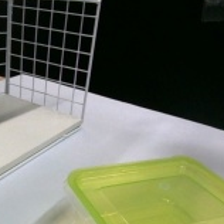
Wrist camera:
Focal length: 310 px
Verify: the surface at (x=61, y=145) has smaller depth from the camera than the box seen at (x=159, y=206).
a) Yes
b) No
b
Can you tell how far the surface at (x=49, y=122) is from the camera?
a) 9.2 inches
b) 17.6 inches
b
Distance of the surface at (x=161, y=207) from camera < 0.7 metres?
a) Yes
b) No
a
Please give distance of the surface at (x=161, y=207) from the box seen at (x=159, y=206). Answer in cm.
0.3 centimetres.
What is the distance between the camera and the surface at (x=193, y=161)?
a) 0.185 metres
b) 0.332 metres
b
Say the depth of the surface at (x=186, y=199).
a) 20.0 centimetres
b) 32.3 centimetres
b
